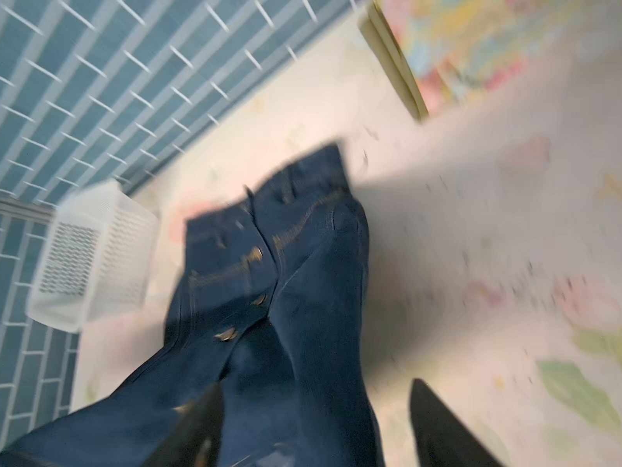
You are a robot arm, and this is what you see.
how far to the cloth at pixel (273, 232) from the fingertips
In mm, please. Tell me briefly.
That's about 309mm.
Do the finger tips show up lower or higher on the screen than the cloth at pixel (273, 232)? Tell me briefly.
The finger tips are lower in the image.
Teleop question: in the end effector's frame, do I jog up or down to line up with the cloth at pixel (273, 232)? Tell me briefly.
It's down in the gripper's frame.
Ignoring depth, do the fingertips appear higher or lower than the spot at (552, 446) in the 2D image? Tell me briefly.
The fingertips are higher in the 2D image.
